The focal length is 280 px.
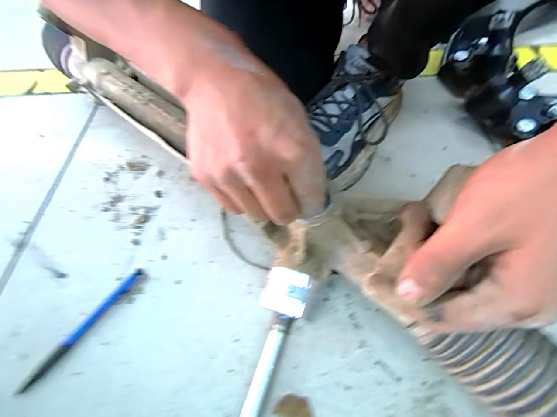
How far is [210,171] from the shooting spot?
0.540ft

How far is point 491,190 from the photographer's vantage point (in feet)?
0.42

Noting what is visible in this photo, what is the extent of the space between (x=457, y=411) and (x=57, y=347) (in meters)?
0.36

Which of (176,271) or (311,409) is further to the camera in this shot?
(176,271)

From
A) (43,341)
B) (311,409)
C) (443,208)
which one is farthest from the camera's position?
(43,341)

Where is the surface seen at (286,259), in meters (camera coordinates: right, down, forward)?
(0.007, 0.047, 0.252)

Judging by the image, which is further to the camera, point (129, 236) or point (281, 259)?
point (129, 236)

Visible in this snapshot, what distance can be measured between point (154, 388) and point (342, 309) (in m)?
0.19

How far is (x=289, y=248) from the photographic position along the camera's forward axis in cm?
25.8

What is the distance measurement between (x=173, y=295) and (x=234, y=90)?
0.22 m

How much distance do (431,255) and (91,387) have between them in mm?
302

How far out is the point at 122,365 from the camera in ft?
0.85

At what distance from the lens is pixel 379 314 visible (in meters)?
0.27

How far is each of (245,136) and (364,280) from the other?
0.508 ft

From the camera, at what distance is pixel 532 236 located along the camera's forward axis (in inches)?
4.63

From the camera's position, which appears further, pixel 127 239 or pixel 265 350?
pixel 127 239

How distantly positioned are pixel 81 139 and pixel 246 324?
1.243 ft

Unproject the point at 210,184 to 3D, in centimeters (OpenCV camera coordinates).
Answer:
(-4.3, -1.5, 17.5)

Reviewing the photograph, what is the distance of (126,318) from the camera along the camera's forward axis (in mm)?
280

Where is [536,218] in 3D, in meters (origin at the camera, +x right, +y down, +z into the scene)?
(0.109, 0.004, 0.117)

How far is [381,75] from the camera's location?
31.7 cm

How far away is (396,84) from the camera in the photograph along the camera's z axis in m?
0.33

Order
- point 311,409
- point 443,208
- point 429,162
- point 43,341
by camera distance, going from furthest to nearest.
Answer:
point 429,162
point 43,341
point 311,409
point 443,208
